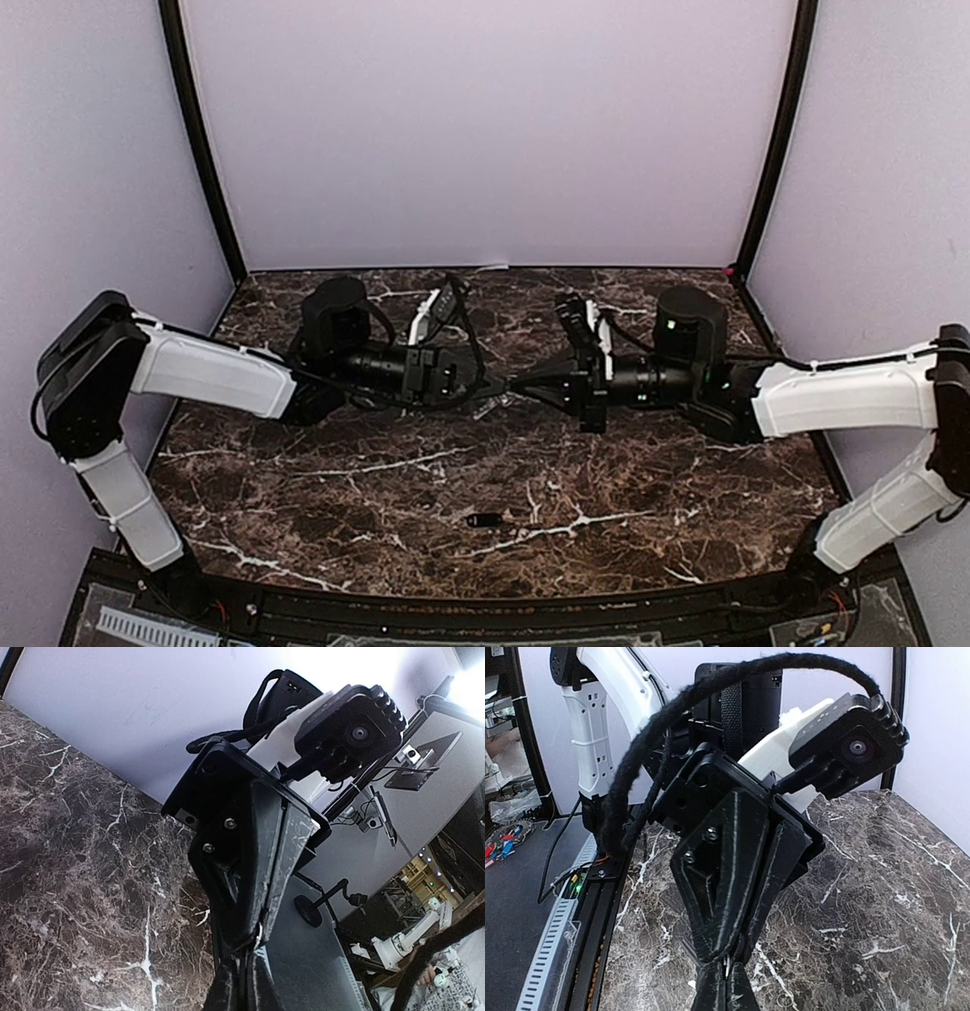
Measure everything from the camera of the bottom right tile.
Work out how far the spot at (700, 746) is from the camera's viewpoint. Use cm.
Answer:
Around 15.0 centimeters.
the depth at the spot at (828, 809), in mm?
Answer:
Close to 645 millimeters.
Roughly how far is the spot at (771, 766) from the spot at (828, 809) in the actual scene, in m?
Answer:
Roughly 0.537 meters.
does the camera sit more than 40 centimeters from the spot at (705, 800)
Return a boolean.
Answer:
false
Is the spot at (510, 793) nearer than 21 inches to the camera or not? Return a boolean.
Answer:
false
